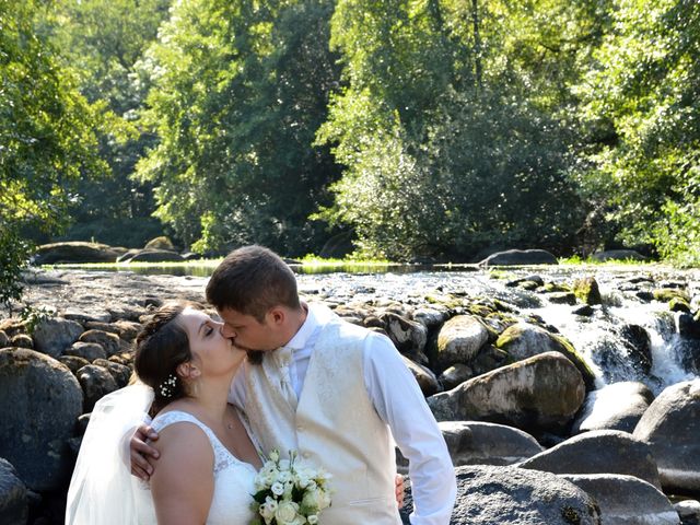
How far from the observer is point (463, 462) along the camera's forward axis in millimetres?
8906

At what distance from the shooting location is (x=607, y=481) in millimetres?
7727

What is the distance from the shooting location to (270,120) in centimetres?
3784

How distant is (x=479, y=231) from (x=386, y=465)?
2592 cm

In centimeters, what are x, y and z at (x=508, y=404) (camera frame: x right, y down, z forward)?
(167, 150, 1071)

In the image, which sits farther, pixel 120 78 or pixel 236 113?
pixel 120 78

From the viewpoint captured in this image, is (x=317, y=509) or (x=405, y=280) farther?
(x=405, y=280)

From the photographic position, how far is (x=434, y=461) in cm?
343

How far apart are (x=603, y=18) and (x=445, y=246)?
8215mm

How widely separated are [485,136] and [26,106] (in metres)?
18.6

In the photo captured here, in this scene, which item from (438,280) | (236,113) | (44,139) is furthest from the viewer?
(236,113)

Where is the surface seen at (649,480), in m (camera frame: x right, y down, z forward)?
(2.55, 1.86, 8.62)

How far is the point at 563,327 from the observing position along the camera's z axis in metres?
14.7

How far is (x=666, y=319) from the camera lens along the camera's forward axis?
49.1 ft

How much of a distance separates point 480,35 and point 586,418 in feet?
81.8

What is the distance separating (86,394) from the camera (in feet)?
29.0

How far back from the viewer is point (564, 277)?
1964cm

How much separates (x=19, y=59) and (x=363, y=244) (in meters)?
18.3

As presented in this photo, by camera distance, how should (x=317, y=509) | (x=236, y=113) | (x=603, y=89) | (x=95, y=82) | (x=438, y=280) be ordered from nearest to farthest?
(x=317, y=509) → (x=438, y=280) → (x=603, y=89) → (x=236, y=113) → (x=95, y=82)

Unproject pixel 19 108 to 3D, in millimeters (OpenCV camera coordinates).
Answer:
(-3547, -1647, 10836)

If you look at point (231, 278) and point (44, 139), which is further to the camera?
point (44, 139)

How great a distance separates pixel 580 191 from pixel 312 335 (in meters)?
23.5

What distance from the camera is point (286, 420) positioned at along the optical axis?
3637mm
